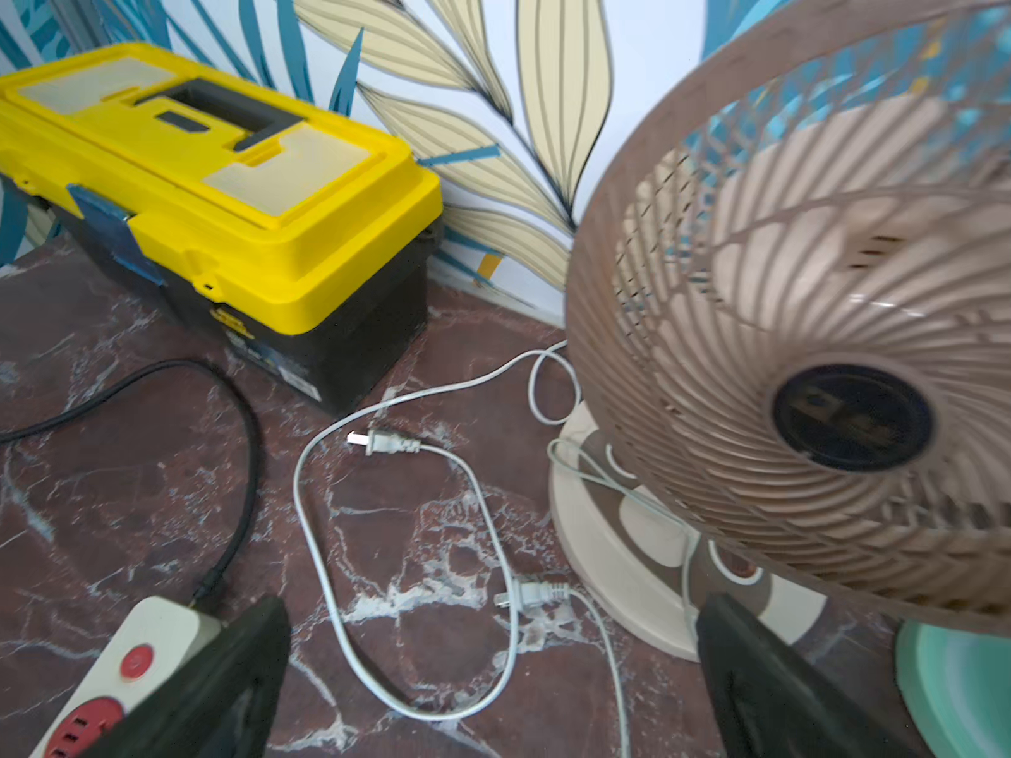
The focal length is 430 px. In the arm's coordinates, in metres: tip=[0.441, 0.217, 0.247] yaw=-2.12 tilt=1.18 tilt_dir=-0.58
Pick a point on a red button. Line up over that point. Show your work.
Red button: pixel (134, 664)
Where the gripper would land: (468, 715)
Offset right in the image ≈ -0.197 m
Offset up in the image ≈ 0.017 m
Image right, in the arm's axes = (cos(yaw), sin(yaw)) = (cos(-2.12), sin(-2.12)) = (-0.522, -0.853)
Image up, in the arm's axes = (-sin(yaw), cos(yaw)) = (0.853, -0.522)
Move = offset right × image right + offset up × image up = -0.197 × (-0.522, -0.853) + 0.017 × (0.853, -0.522) = (0.117, 0.159) m
Goal = tip + move = (0.441, 0.217) + (0.117, 0.159) = (0.558, 0.376) m
Distance to move = √(0.117² + 0.159²) = 0.197 m
Lined up before the move (within 0.02 m)? 0.197 ≥ 0.02, so no
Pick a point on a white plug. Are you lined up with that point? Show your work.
White plug: pixel (379, 440)
Where the gripper would land: (468, 715)
Offset right in the image ≈ -0.083 m
Offset up in the image ≈ 0.166 m
Image right, in the arm's axes = (cos(yaw), sin(yaw)) = (cos(-2.12), sin(-2.12)) = (-0.522, -0.853)
Image up, in the arm's axes = (-sin(yaw), cos(yaw)) = (0.853, -0.522)
Move = offset right × image right + offset up × image up = -0.083 × (-0.522, -0.853) + 0.166 × (0.853, -0.522) = (0.185, -0.016) m
Goal = tip + move = (0.441, 0.217) + (0.185, -0.016) = (0.626, 0.201) m
Distance to move = √(0.185² + (-0.016)²) = 0.186 m
Lined up (within 0.02 m)? 0.186 ≥ 0.02, so no
